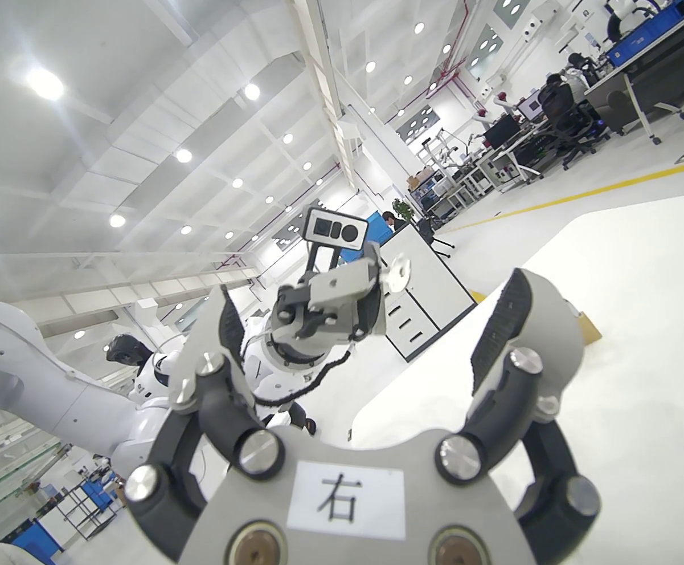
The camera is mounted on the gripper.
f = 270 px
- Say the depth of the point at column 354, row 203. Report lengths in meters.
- 6.12 meters
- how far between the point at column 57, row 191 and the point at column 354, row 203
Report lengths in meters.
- 4.94 meters
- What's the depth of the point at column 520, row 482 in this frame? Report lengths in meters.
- 0.21 meters
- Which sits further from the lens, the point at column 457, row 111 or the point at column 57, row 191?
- the point at column 457, row 111
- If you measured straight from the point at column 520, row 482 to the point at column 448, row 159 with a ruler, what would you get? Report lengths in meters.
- 6.27 meters
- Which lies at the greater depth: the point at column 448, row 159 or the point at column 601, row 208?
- the point at column 448, row 159
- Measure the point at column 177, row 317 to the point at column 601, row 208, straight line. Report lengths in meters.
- 6.66 meters
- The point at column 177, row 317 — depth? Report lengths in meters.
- 5.58 meters
